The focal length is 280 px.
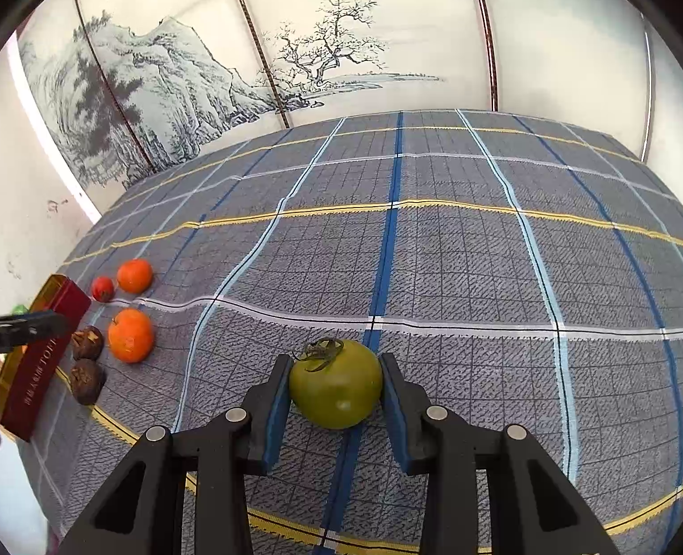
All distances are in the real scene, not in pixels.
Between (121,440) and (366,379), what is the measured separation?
16.3cm

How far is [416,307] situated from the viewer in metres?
0.145

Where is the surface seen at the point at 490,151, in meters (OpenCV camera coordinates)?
(0.171, -0.146, 0.259)

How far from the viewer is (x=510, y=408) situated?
0.312 feet

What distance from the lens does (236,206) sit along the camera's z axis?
0.285m

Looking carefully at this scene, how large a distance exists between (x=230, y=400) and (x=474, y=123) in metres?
0.449

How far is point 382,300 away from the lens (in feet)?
0.504

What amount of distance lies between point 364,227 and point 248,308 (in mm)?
102

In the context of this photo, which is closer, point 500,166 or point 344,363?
point 344,363

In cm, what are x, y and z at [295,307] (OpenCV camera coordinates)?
(-2.8, 1.8, 16.4)

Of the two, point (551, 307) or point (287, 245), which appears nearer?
point (551, 307)

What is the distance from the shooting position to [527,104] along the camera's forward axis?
0.402 metres

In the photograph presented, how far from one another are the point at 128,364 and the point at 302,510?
0.562 feet

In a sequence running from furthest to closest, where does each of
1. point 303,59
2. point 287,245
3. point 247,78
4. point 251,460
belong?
1. point 247,78
2. point 303,59
3. point 287,245
4. point 251,460

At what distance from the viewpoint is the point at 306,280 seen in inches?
7.02

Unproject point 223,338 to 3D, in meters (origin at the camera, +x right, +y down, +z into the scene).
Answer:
(-0.074, 0.038, 0.158)

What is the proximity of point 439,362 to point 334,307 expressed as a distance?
66mm

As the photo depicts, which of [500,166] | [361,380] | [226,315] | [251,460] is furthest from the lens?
[500,166]

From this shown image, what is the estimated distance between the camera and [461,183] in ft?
0.727

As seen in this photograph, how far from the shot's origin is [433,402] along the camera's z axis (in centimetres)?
10.7

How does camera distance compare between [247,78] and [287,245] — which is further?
[247,78]

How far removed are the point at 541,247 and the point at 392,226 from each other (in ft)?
0.365

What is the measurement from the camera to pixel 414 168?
0.838 ft
